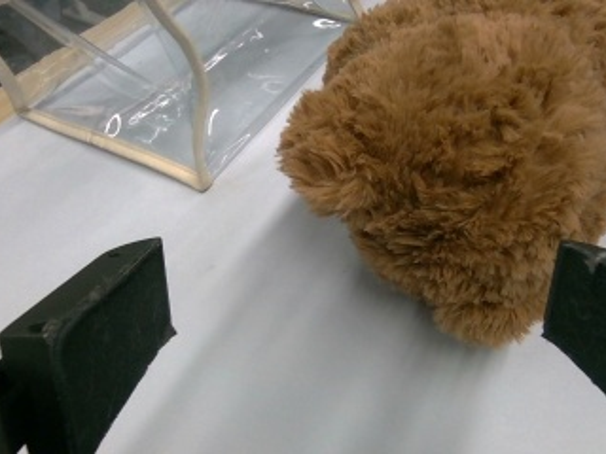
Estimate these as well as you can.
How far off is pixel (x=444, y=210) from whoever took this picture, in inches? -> Close to 5.8 inches.
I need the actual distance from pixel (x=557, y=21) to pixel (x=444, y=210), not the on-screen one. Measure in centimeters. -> ~11.6 centimeters
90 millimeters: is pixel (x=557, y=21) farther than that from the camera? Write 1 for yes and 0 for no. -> 1
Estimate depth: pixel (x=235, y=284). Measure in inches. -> 9.7 inches from the camera.
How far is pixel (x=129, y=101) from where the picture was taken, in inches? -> It's about 14.3 inches away.
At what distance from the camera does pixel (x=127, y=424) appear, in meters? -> Estimated at 0.206 meters.
